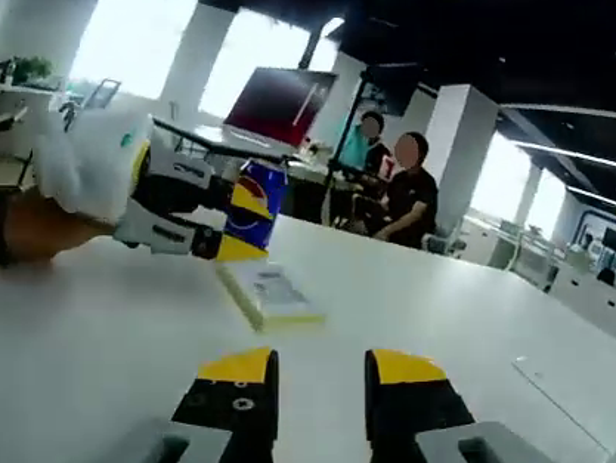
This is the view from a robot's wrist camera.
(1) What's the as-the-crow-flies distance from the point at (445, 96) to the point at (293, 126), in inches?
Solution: My estimate is 160.4 inches.
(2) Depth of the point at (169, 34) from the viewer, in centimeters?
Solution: It's about 329.1 centimeters away.
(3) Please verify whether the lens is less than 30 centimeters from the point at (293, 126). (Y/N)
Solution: N.
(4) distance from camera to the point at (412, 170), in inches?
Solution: 80.5 inches, roughly.
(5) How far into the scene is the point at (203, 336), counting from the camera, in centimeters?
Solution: The depth is 22.1 centimeters.
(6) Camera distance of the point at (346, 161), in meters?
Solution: Its depth is about 1.777 meters.
